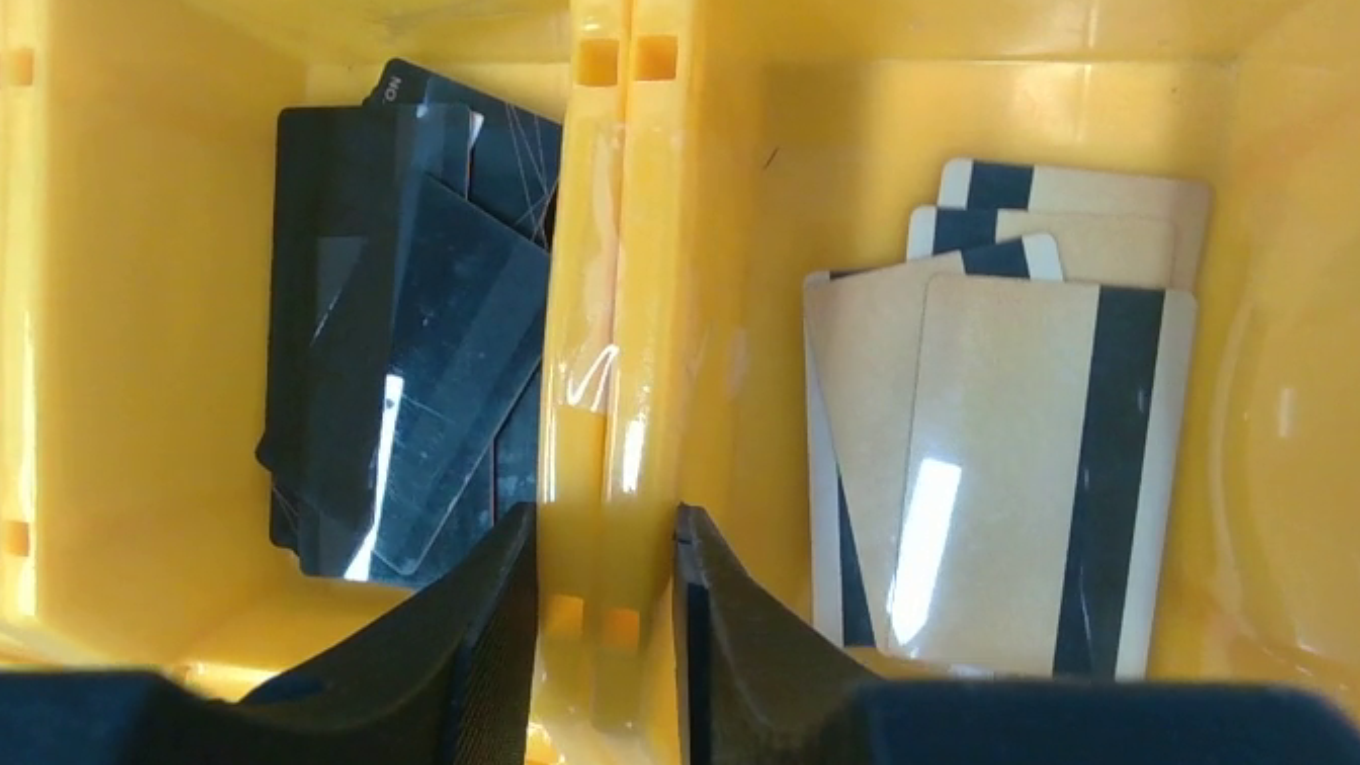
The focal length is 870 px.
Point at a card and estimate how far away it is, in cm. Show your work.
Location: (1014, 593)
Edge pixels: (907, 456), (1169, 493)
Span in the image = √((1169 - 907)² + (493 - 456)²) = 265 px
Physical span ≈ 5.2 cm
Distance from the camera = focal length · physical span / span in the image = 870 · 5.2 / 265 = 17.1 cm
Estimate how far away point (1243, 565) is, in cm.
15.6
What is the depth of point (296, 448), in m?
0.223
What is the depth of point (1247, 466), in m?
0.157
